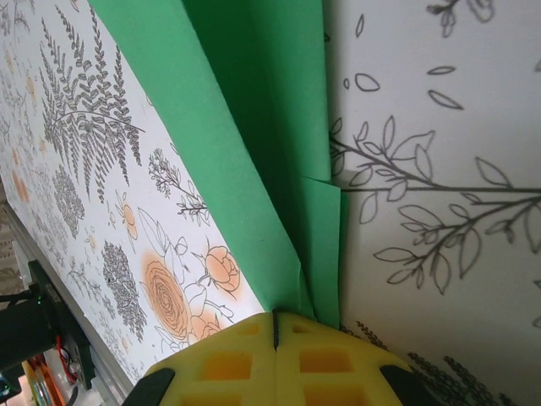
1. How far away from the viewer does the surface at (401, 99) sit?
~5.6 centimeters.
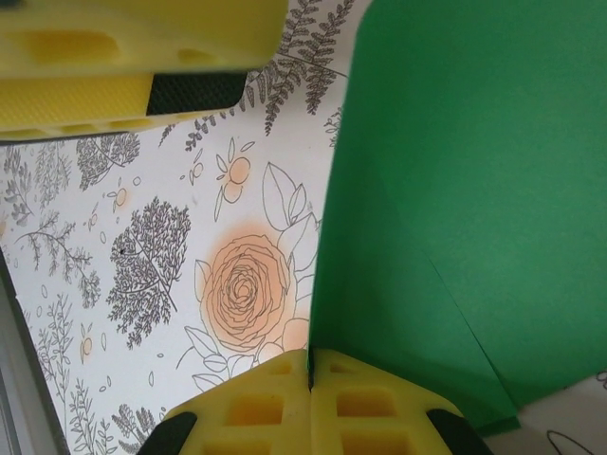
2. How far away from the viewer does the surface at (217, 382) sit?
~12.1 centimeters.
